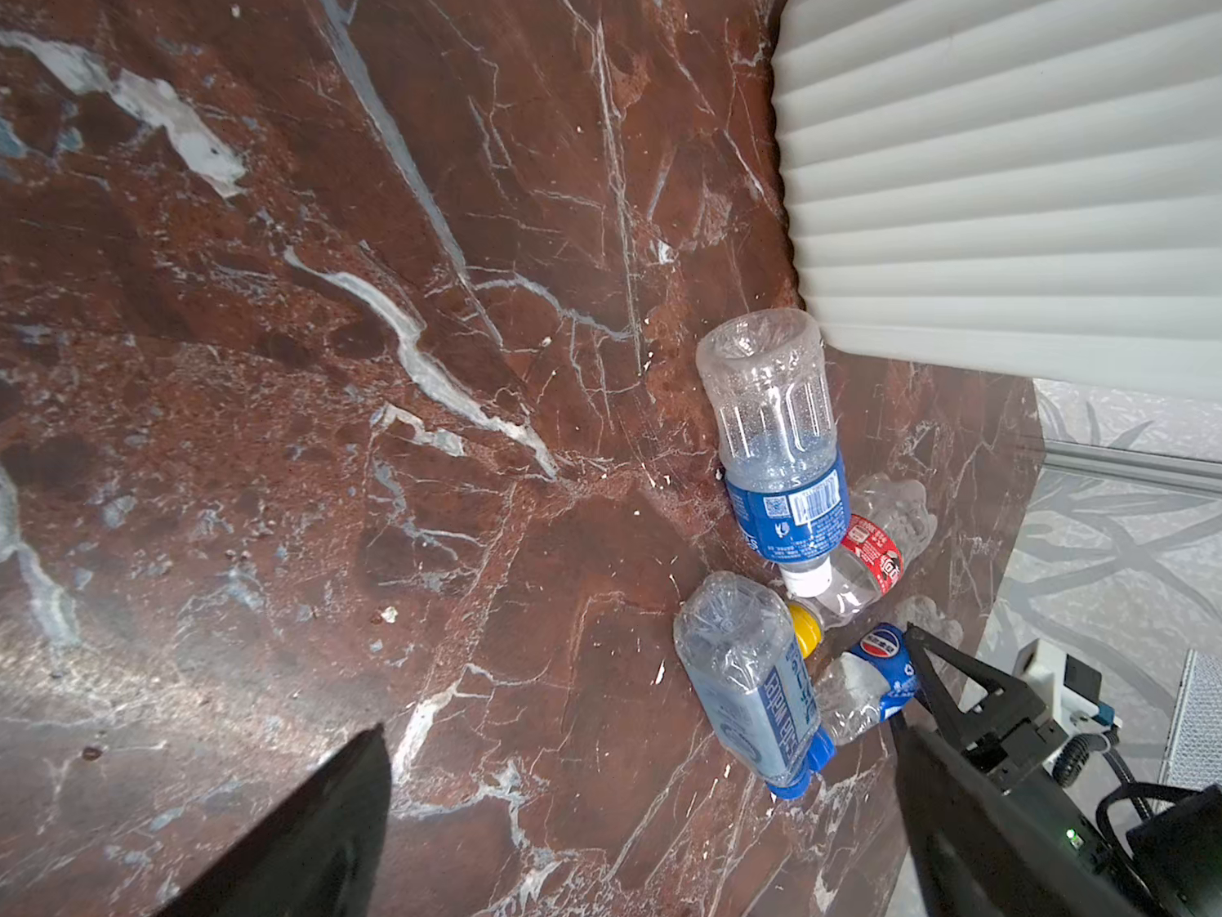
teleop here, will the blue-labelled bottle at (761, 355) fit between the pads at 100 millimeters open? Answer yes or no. yes
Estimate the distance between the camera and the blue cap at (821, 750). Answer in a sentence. Measured from the camera, the blue cap at (821, 750) is 374 millimeters away.
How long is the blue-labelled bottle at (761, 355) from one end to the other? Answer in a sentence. Judging from the image, the blue-labelled bottle at (761, 355) is about 164 millimeters long.
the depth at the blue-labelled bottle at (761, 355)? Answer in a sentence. The distance between the lens and the blue-labelled bottle at (761, 355) is 257 millimeters.
